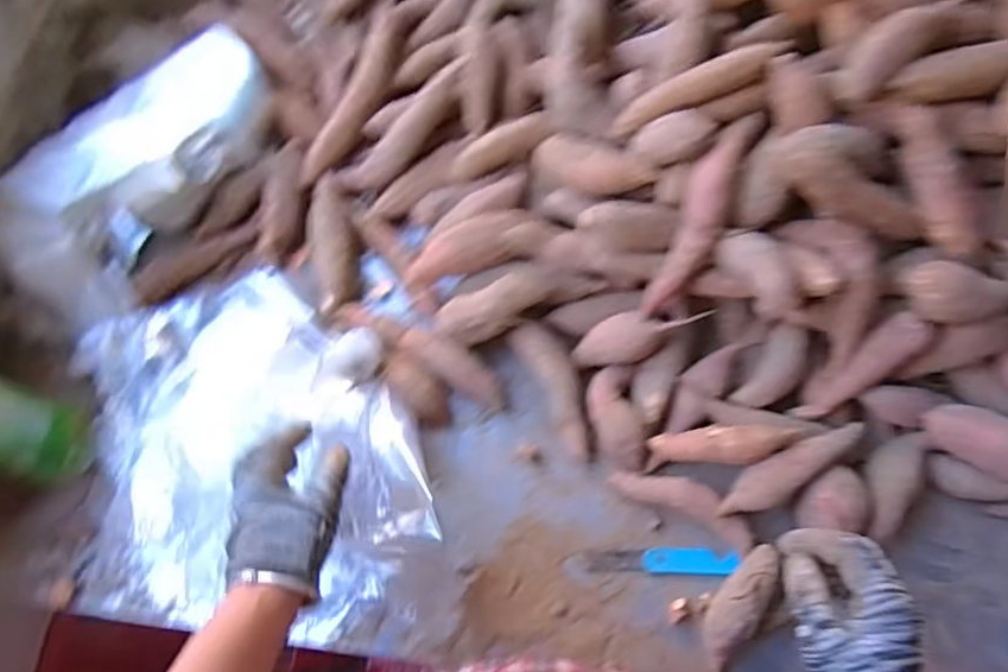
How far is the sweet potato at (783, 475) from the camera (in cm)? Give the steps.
Edge pixels: (720, 510), (863, 434)
Actual size: about 12.8 cm
Apparent size = sqrt((863 - 720)^2 + (510 - 434)^2) = 162 px
Focal length: about 670 px
Depth = focal length * actual size / apparent size = 670 * 12.8 / 162 = 52.9 cm
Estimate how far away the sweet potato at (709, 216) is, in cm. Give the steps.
Edge pixels: (737, 120), (664, 310)
Actual size: about 15.7 cm
Apparent size = sqrt((737 - 664)^2 + (310 - 120)^2) = 204 px
Depth = focal length * actual size / apparent size = 670 * 15.7 / 204 = 51.6 cm
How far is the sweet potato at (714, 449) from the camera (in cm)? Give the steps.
Edge pixels: (647, 443), (800, 438)
Actual size: about 12.1 cm
Apparent size = sqrt((800 - 647)^2 + (443 - 438)^2) = 153 px
Depth = focal length * actual size / apparent size = 670 * 12.1 / 153 = 53.0 cm
